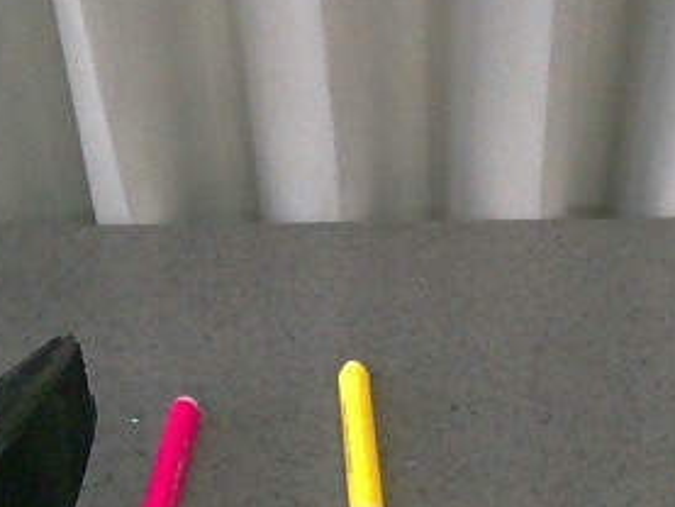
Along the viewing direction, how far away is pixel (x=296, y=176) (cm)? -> Roughly 66.9 cm.
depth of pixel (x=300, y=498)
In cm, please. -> Roughly 46.9 cm.
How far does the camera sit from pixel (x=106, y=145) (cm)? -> Roughly 64.3 cm.
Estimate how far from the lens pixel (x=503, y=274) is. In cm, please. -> Roughly 61.1 cm.
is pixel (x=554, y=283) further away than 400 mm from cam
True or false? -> True.
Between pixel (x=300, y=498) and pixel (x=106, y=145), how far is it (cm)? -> Roughly 28.8 cm.
